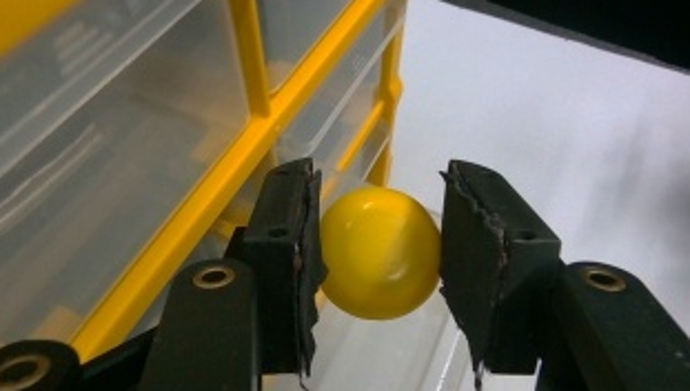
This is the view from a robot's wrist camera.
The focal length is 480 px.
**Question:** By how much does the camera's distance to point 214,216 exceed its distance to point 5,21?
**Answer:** 4 in

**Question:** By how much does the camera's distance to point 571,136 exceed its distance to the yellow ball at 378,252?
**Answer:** 15 in

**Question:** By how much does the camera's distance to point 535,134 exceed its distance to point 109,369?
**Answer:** 16 in

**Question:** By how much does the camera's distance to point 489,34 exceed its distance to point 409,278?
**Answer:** 18 in

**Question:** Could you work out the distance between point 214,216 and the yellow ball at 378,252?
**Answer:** 4 in

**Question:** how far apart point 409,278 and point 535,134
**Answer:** 17 in

